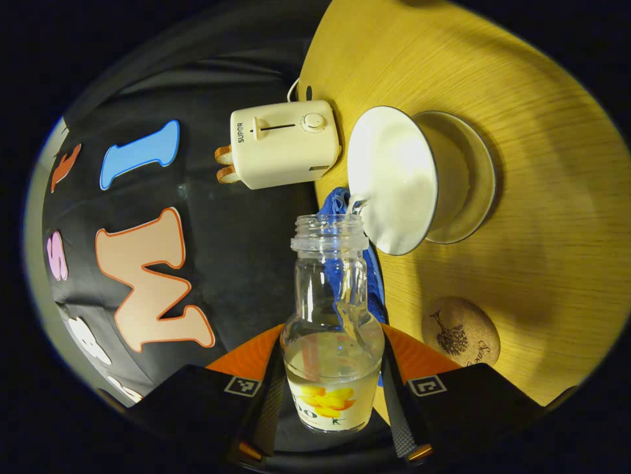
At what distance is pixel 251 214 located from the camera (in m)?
0.436

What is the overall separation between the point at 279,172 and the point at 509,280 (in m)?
0.289

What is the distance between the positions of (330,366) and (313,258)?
6.1cm

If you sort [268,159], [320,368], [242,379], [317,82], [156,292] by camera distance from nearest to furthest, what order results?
[242,379] → [320,368] → [268,159] → [317,82] → [156,292]

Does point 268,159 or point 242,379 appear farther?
point 268,159

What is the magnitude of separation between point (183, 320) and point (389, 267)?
460 millimetres

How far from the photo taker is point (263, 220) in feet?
1.447

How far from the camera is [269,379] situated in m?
0.070

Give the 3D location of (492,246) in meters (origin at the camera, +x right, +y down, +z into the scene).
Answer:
(0.110, 0.006, 0.097)

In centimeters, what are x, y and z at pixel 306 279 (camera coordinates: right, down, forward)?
(-0.4, 2.3, 9.7)

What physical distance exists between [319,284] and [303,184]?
16.05 inches

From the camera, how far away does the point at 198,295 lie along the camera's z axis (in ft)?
1.305

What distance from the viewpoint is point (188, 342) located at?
38.0 centimetres

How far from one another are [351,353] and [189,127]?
55.5 centimetres

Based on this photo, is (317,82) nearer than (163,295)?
Yes

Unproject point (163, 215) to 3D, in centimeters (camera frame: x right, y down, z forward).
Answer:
(-35.2, -5.7, 39.0)

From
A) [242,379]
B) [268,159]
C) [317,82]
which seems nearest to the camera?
[242,379]

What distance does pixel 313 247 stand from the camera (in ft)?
0.311

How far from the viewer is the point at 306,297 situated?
9.7 centimetres

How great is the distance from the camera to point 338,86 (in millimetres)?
234

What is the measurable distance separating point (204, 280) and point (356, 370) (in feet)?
1.366

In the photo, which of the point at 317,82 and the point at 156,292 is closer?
the point at 317,82

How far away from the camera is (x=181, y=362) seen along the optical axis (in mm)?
369
